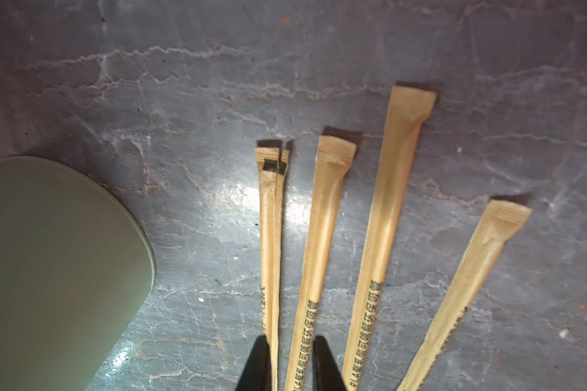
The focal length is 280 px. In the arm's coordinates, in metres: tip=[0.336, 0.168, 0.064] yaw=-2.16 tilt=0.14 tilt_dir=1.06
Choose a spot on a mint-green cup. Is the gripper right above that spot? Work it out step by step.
Mint-green cup: at (30, 261)
Going straight down, the gripper lands at: (310, 254)
Gap right in the image ~ -0.103 m
Gap up in the image ~ 0.020 m, ignoring height (the point only appears below the landing spot because of the viewpoint)
Image right, in the arm's axes = (cos(yaw), sin(yaw)) = (cos(-2.16), sin(-2.16)) = (-0.556, -0.831)
Image up, in the arm's axes = (-sin(yaw), cos(yaw)) = (0.831, -0.556)
Move = gap right * image right + gap up * image up = -0.103 * (-0.556, -0.831) + 0.020 * (0.831, -0.556) = (0.074, 0.074) m
Target = tip + move = (0.336, 0.168) + (0.074, 0.074) = (0.410, 0.242) m
Length of the move = sqrt(0.074**2 + 0.074**2) = 0.105 m
Lined up (within 0.02 m)? 0.105 >= 0.02, so no
